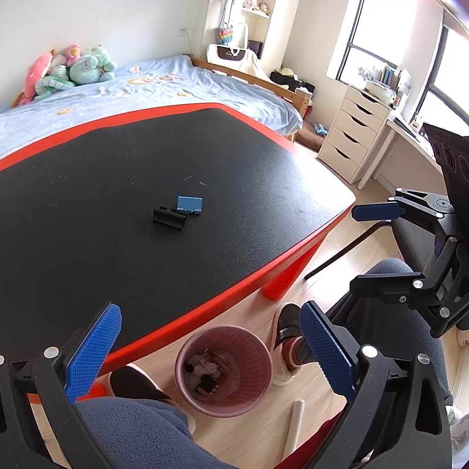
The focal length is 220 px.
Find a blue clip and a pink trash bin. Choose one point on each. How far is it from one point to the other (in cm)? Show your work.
Blue clip: at (186, 204), depth: about 28.5 cm
Pink trash bin: at (253, 359), depth: about 48.4 cm
Gap in the image plane: about 35.8 cm
Depth gap = 48.4 - 28.5 = 19.9 cm
Distance = sqrt(gap in the image plane^2 + depth gap^2) = sqrt(35.8^2 + 19.9^2) = 41.0 cm
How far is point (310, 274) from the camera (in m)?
0.801
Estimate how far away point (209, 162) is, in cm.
37.1
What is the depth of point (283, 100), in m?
0.867
